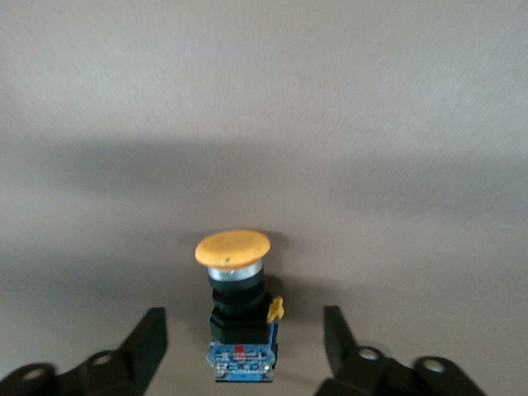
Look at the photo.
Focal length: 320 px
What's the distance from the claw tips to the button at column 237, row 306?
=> Around 0.9 centimetres to the button at column 237, row 306.
